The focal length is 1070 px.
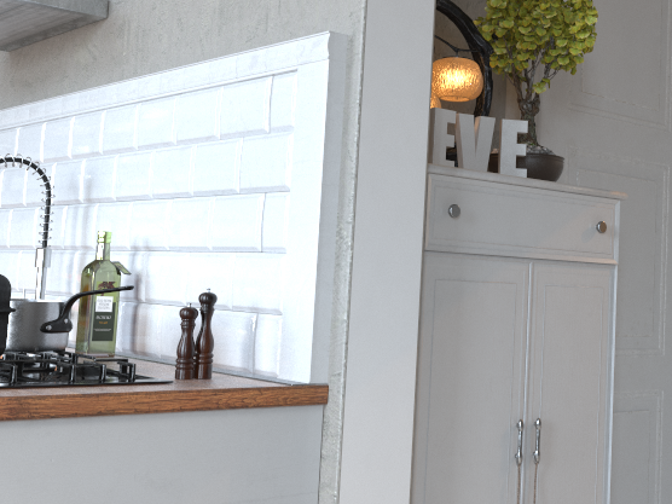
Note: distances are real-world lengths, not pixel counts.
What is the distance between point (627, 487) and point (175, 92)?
69.2 inches

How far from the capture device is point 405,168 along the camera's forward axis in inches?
81.7

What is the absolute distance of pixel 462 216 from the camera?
222cm

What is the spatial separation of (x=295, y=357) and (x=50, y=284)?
45.8 inches

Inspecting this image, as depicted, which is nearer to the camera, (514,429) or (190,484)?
(190,484)

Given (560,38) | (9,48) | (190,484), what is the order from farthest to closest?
(9,48) → (560,38) → (190,484)

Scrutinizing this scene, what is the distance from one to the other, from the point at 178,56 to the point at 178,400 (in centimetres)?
104

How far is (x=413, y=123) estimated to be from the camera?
2087 millimetres

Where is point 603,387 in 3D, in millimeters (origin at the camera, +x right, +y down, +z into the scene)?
(630, 322, 2496)

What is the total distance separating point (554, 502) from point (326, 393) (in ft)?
2.28

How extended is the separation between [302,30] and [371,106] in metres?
0.27

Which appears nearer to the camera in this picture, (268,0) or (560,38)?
(268,0)

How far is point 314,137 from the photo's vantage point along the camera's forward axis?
6.71 feet

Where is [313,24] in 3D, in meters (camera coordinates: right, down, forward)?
(-0.05, -0.45, 2.14)

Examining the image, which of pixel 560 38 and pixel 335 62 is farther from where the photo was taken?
pixel 560 38

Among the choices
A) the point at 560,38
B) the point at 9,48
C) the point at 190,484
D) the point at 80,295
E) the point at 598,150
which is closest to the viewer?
the point at 190,484

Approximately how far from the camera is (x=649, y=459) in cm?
323

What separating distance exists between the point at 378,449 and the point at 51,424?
1.99 feet

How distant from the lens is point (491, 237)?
7.44 ft

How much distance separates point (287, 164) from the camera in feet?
6.92

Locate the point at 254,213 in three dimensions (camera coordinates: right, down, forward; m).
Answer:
(-0.16, -0.08, 2.19)

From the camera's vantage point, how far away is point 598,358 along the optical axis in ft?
8.15

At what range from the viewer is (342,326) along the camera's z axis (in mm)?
2003
